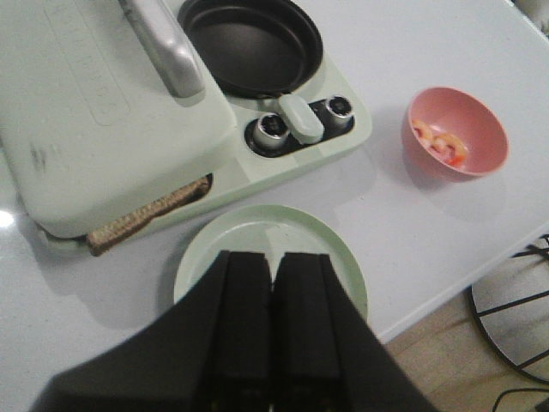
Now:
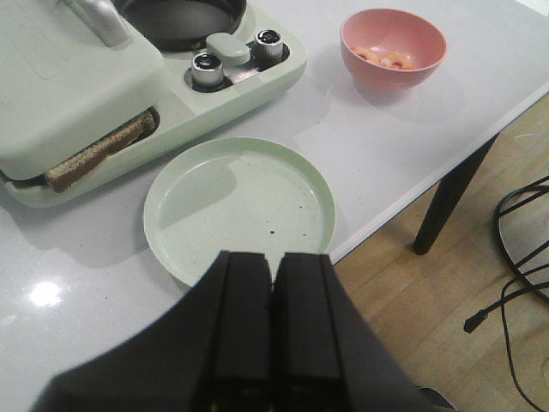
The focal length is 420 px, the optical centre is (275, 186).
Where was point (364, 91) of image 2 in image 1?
[412, 169]
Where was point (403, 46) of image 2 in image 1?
[461, 131]
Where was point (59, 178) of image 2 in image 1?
[101, 245]
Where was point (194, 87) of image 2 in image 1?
[253, 147]
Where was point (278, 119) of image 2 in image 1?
[322, 184]
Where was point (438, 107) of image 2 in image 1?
[480, 206]
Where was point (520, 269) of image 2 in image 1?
[481, 319]
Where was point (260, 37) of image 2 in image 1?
[331, 104]
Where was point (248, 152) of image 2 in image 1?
[288, 221]
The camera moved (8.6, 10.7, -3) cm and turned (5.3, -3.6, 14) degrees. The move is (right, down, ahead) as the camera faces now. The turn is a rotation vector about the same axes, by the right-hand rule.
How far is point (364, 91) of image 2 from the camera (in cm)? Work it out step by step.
In image 1: (412, 169)
Lens distortion: small
With the camera's turn undone = (412, 169) rotated by (-5.3, 3.6, -14) degrees = (437, 171)
Parallax in y = 171 - 91 = 80 px
Pixels from centre = 171 - 186 = -15 px
Depth = (focal length · move down - pixels from centre · move ahead) / parallax = (420 · 10.7 - (-15) · (-3)) / 80 = (4494 - 45) / 80 = 4449 / 80 = 55.6 cm
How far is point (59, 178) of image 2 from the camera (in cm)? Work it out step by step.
In image 1: (101, 245)
Lens distortion: small
With the camera's turn undone = (101, 245) rotated by (-5.3, 3.6, -14) degrees = (151, 321)
Parallax in y = 321 - 178 = 143 px
Pixels from centre = 321 - 186 = 135 px
Depth = (focal length · move down - pixels from centre · move ahead) / parallax = (420 · 10.7 - 135 · (-3)) / 143 = (4494 - (-405)) / 143 = 4899 / 143 = 34.3 cm
